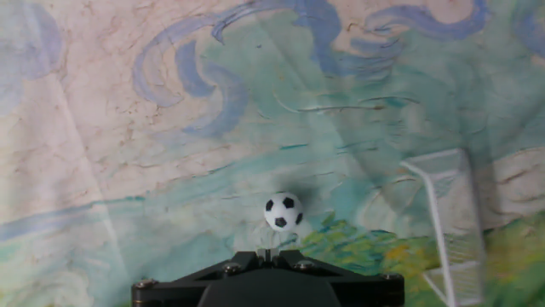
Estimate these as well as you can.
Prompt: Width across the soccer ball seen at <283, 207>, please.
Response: 3.2 cm

